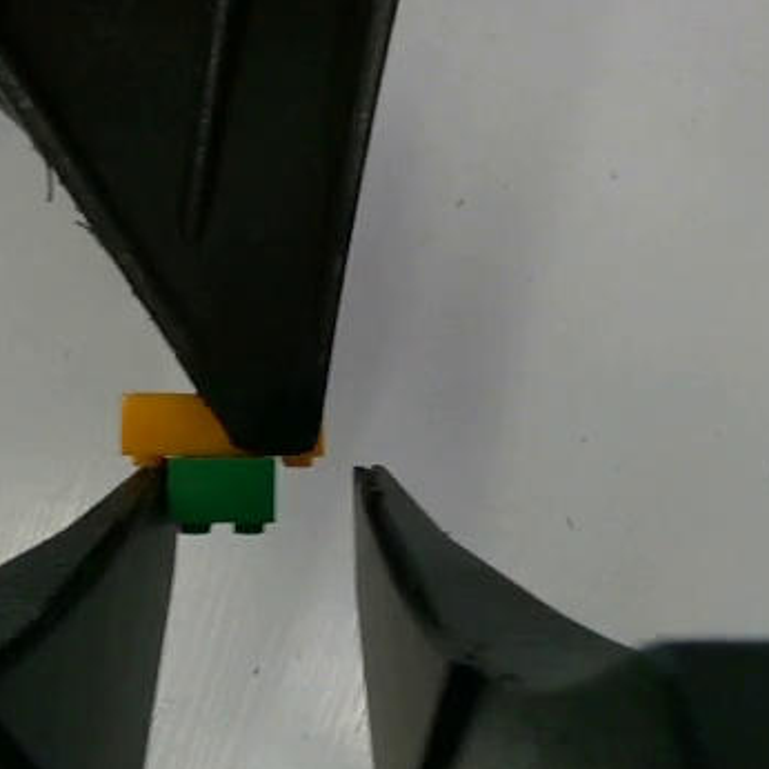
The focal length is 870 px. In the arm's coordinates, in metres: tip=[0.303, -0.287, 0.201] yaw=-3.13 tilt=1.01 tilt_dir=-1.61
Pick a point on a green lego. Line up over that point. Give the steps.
Green lego: pixel (223, 492)
Spot straight below the gripper: (262, 480)
Gap right in the image ≈ -0.007 m
Gap up in the image ≈ -0.002 m
Image right, in the arm's axes = (cos(yaw), sin(yaw)) = (cos(-3.13), sin(-3.13)) = (-1.000, -0.012)
Image up, in the arm's axes = (-sin(yaw), cos(yaw)) = (0.012, -1.000)
Move = gap right × image right + gap up × image up = -0.007 × (-1.000, -0.012) + (-0.002) × (0.012, -1.000) = (0.007, 0.002) m
Goal = tip + move = (0.303, -0.287) + (0.007, 0.002) = (0.310, -0.285) m
Length of the move = √(0.007² + 0.002²) = 0.007 m
Lined up before the move (within 0.02 m)? 0.007 < 0.02, so yes
